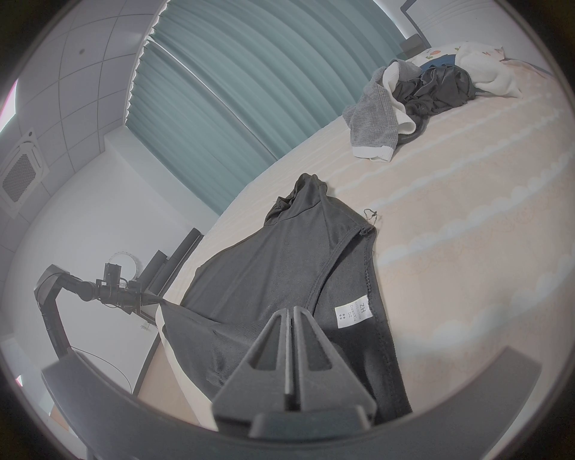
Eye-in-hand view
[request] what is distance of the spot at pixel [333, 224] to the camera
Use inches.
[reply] 7.1 inches
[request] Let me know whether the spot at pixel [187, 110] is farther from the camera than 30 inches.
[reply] Yes
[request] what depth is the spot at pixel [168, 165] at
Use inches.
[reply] 82.6 inches
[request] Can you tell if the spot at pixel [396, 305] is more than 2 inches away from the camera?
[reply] Yes
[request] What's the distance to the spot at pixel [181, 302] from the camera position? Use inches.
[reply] 17.5 inches
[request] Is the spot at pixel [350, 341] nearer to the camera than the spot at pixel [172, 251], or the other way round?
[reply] The spot at pixel [350, 341]
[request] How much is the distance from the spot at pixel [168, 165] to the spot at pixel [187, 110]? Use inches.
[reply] 43.6 inches
